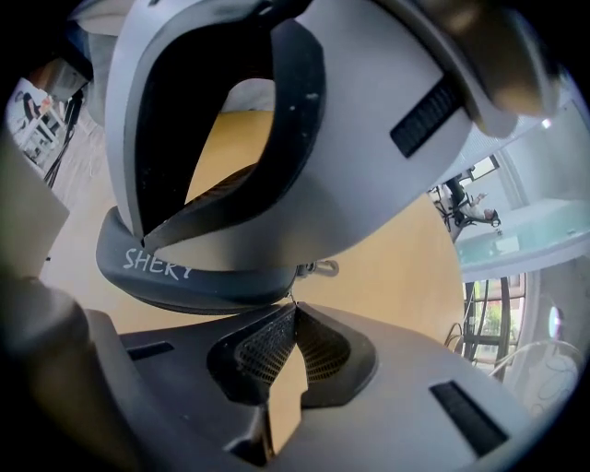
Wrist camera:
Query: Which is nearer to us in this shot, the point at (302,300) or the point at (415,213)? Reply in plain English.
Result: The point at (302,300) sits closer.
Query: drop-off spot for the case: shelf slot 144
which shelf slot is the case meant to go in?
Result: shelf slot 144
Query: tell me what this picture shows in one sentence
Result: a fisheye view of two grey gripper jaws with a dark grey case with white lettering between them, over a light wooden table in a bright room.
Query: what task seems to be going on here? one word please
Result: grasping
